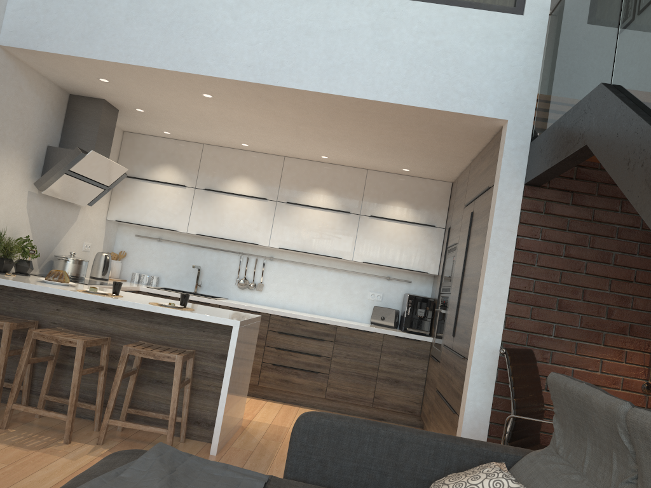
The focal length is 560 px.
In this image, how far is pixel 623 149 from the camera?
220 centimetres

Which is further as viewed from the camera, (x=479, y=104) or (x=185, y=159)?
(x=185, y=159)

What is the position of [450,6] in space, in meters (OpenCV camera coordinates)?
(0.82, -1.56, 3.68)

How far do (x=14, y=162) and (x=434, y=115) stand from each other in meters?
3.10

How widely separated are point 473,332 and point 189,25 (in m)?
2.75

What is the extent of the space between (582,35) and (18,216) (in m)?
4.10

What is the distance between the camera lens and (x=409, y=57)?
12.0 ft

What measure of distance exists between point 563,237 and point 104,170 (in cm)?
374

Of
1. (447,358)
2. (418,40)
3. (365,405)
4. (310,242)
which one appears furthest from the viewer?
(310,242)

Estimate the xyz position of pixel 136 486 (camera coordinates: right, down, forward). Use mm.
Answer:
(-591, 758, 1761)

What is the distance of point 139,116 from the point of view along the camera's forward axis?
517 cm

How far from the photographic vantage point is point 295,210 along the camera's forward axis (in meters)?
5.74

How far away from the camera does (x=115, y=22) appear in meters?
3.80

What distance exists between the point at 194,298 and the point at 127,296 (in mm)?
1431

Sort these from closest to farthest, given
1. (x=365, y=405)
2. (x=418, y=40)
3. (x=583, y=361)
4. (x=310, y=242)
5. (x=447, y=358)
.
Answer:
(x=583, y=361)
(x=418, y=40)
(x=447, y=358)
(x=365, y=405)
(x=310, y=242)

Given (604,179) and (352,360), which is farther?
(352,360)

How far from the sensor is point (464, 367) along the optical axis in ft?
12.1

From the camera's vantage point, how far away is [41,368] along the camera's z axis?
3860 mm

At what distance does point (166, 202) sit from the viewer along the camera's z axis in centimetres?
582

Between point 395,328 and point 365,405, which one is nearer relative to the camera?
point 365,405

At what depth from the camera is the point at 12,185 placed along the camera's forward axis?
13.9ft

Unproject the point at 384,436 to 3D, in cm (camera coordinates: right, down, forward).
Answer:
(23, 76, 221)

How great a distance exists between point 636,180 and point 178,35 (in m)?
2.96
